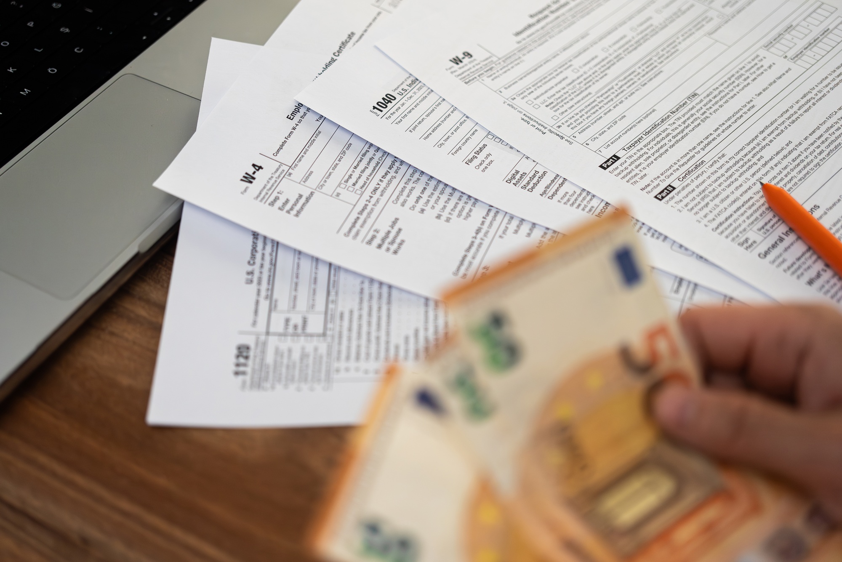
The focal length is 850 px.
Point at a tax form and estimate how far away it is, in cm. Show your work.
Position in the image: (285, 321)
Endpoints: (167, 313), (727, 304)
Span in pixels = √((727 − 167)² + (313 − 304)²) = 560 px
True span ≈ 25.5 cm
Distance = focal length × true span / span in pixels = 850 × 25.5 / 560 = 38.7 cm
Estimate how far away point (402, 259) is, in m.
0.407
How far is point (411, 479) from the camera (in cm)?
28.1
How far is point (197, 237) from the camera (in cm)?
42.0
